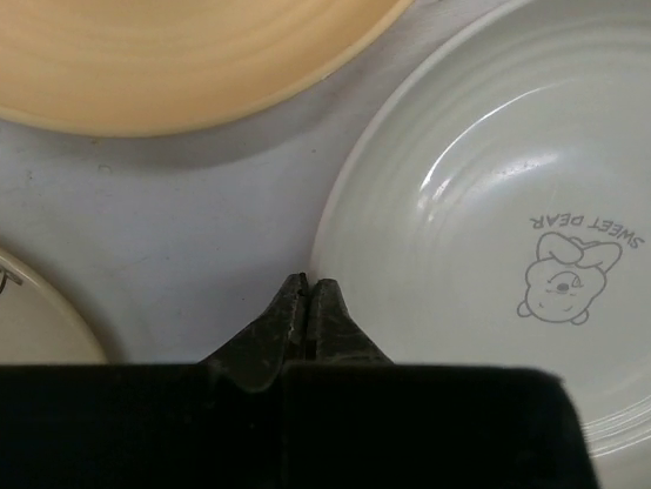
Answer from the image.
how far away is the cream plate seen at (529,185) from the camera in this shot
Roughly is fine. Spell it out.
sixteen centimetres
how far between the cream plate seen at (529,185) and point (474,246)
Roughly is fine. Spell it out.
three centimetres
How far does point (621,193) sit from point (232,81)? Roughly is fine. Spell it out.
fourteen centimetres
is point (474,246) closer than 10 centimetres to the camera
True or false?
false
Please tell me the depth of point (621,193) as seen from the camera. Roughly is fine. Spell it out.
sixteen centimetres
